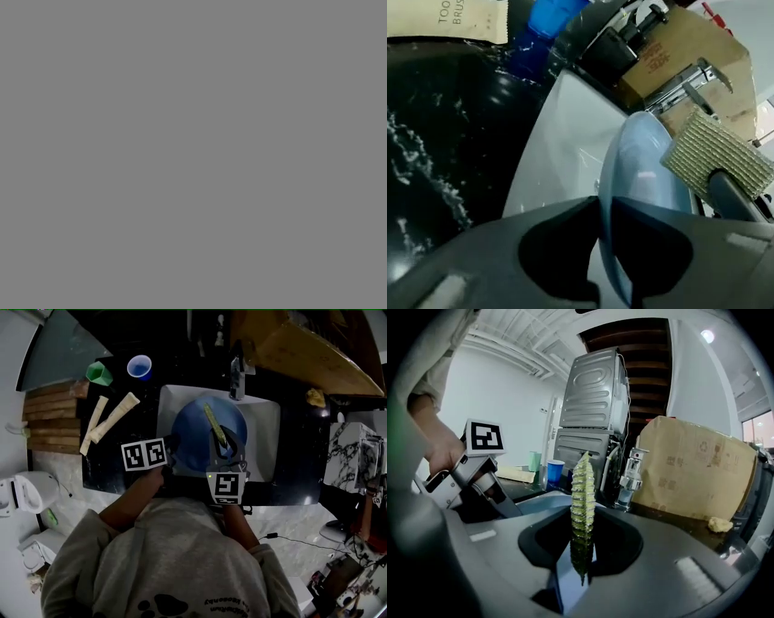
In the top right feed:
Q: depth check: the spot at pixel x=713, y=144 vs the blue plate @ x=643, y=166, which is farther
A: blue plate @ x=643, y=166
Q: What is the true 3D distance from the blue plate @ x=643, y=166 to the spot at pixel x=692, y=160? Measure in centimetres.
A: 5.9
Q: I'm trying to tell which is farther from the camera, the spot at pixel x=593, y=48 or the spot at pixel x=724, y=114.
A: spot at pixel x=724, y=114
